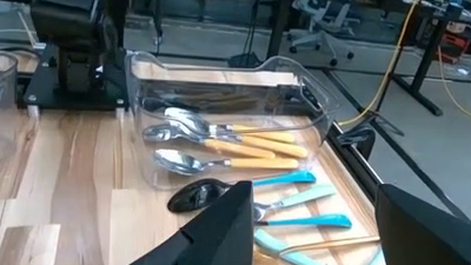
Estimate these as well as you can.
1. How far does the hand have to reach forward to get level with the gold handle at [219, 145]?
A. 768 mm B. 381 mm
B
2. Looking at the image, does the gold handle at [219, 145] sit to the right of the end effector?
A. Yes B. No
B
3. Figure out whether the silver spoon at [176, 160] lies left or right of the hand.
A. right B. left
B
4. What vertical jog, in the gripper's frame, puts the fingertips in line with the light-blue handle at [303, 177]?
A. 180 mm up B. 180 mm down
B
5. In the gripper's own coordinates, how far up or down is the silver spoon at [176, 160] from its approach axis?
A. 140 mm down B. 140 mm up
A
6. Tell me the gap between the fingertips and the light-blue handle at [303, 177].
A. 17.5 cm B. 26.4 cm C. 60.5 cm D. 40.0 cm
D
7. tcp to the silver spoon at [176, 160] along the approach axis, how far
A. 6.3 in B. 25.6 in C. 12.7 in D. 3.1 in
C
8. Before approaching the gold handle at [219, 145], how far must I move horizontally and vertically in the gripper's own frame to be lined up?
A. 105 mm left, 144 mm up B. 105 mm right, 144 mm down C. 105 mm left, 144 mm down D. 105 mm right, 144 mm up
C
